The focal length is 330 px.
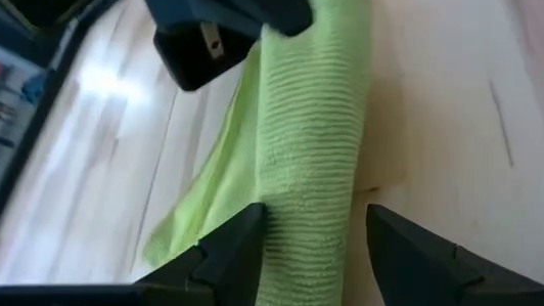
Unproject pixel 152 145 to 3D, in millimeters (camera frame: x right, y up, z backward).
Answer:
(-93, 5, -262)

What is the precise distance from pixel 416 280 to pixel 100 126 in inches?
13.84

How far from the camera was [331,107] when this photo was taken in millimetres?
113

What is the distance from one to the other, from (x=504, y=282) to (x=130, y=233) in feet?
0.739

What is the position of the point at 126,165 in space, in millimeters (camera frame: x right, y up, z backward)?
(-120, -10, -278)

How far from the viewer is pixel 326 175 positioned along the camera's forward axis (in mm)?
110

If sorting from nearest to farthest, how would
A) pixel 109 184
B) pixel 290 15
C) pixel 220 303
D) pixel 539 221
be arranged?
pixel 220 303
pixel 539 221
pixel 290 15
pixel 109 184

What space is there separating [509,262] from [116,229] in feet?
0.784

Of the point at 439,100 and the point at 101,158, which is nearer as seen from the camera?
the point at 439,100

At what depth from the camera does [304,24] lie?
0.116 m

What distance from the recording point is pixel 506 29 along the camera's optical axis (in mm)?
121

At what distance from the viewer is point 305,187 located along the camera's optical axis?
0.359 ft

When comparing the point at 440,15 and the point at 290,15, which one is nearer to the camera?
the point at 290,15

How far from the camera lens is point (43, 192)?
37.2cm

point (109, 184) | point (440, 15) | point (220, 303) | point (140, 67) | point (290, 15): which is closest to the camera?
point (220, 303)

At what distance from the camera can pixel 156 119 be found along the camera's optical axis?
27.6 centimetres

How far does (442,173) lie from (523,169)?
0.024 metres

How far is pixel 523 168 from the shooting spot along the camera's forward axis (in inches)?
3.94

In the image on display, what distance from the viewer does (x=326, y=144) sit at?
0.111 m

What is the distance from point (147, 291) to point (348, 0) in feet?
0.389

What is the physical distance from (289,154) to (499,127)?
7.2cm

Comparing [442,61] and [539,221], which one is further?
[442,61]

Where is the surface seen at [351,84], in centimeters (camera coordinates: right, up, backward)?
(2.8, 2.4, -11.6)
